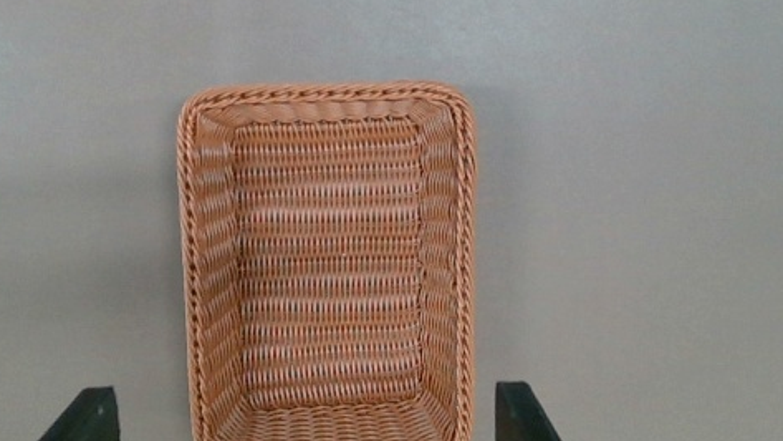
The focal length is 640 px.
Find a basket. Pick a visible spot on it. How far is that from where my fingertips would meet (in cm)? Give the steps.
Where the fingertips would meet: pixel (307, 395), depth: about 16.4 cm
Basket: pixel (330, 193), depth: about 57.8 cm
Ahead = object depth - fingertip depth = 57.8 - 16.4 = 41.4 cm
Right of the fingertips: about -0.7 cm
Down from the fingertips: about -3.2 cm
Straight-line distance = sqrt(ahead^2 + right^2 + down^2) = sqrt(41.4^2 + (-0.7)^2 + (-3.2)^2) = 41.5 cm
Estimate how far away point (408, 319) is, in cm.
59.5
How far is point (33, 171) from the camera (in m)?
0.576
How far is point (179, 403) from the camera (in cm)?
60.1
